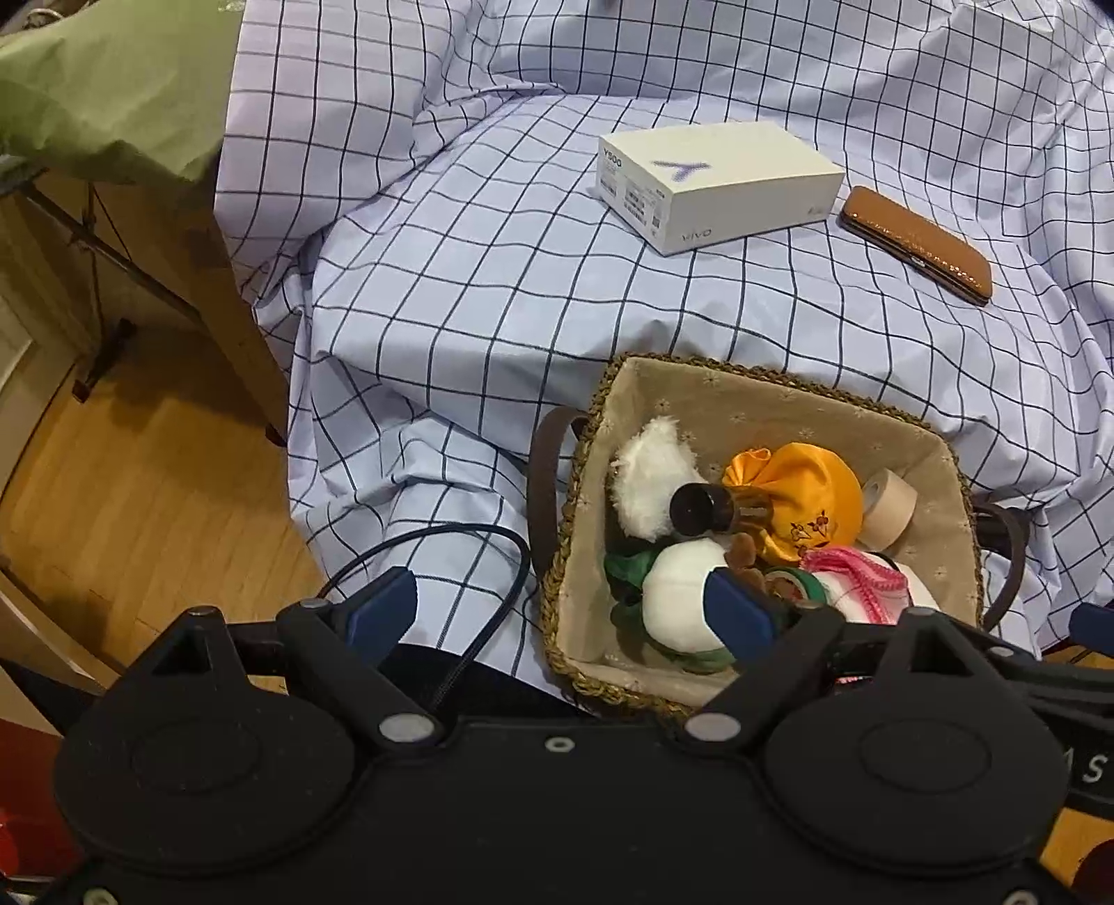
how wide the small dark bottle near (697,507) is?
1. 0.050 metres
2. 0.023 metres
2
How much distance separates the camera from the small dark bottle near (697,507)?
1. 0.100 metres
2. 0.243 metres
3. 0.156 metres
2
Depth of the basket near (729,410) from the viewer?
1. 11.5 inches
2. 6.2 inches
1
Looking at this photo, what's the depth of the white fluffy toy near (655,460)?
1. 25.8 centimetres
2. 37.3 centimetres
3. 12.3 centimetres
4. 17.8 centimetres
1
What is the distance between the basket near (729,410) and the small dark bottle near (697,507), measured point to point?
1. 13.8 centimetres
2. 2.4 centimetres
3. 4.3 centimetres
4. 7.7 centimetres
4
